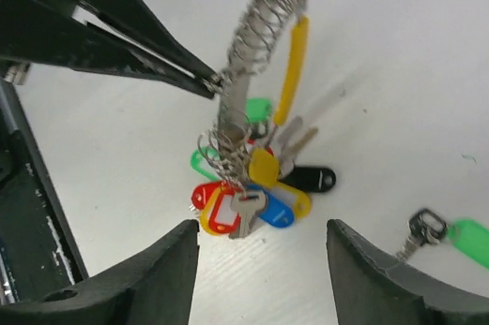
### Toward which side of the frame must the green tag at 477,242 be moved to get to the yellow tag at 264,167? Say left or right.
left

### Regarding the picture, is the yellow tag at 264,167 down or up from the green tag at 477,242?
up

